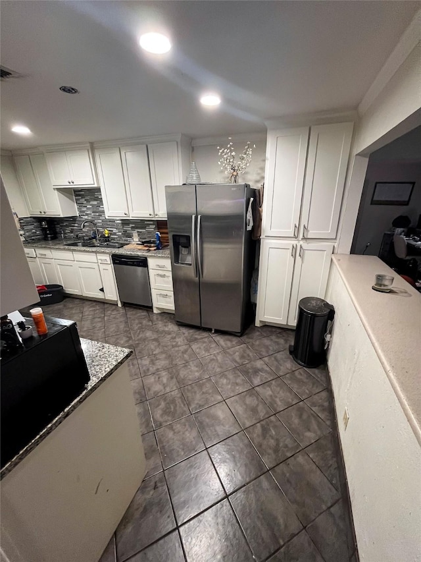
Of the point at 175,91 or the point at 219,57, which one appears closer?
the point at 219,57

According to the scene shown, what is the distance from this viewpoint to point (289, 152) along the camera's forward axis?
7.14 ft

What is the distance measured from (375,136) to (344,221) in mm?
816

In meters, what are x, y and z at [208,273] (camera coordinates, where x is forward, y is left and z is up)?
(2.50, 0.02, 0.08)

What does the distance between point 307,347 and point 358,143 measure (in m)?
1.89

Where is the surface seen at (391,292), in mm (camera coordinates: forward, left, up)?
(1500, -1242, -81)

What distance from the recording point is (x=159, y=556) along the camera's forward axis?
103 centimetres

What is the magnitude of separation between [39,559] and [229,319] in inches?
82.8

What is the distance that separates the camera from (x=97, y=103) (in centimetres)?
179

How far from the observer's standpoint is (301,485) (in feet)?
4.19

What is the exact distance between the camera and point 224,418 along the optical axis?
1684mm

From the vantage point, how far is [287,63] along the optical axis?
1271 mm

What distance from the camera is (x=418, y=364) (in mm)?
868

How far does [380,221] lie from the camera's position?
4.60m

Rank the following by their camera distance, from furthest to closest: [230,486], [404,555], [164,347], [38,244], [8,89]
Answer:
[38,244]
[164,347]
[8,89]
[230,486]
[404,555]

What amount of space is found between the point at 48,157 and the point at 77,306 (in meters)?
2.30

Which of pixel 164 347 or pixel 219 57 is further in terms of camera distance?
pixel 164 347

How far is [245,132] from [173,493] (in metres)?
3.38

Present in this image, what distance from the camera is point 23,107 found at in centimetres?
184

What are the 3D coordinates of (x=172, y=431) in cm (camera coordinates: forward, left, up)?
(160, 28, -110)

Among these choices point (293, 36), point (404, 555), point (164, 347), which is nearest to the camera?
point (404, 555)

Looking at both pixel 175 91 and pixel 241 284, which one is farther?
pixel 241 284

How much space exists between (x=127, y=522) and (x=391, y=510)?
1.22 m
